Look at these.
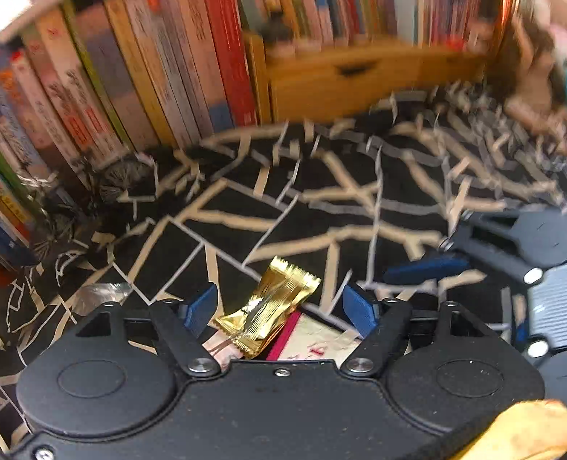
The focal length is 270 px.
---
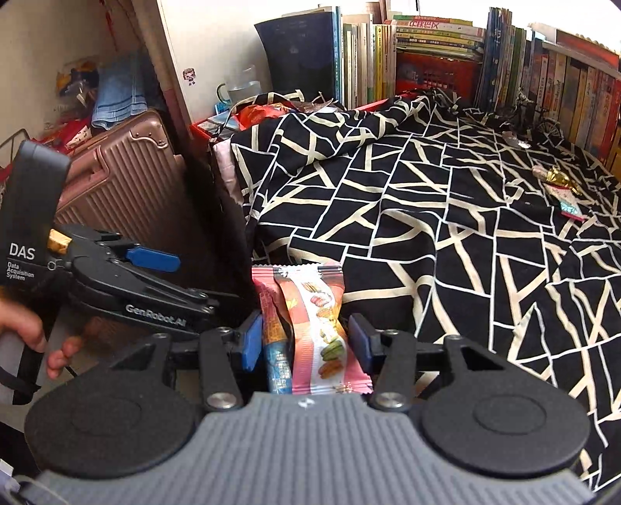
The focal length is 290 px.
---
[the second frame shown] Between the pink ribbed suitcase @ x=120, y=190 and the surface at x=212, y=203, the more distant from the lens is the surface at x=212, y=203.
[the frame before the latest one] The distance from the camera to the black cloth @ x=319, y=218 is 9 in.
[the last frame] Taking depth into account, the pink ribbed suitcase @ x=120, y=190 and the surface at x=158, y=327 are 21 in apart.
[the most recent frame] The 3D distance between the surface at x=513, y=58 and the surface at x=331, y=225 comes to 23 in.
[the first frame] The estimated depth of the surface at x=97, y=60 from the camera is 6 in.
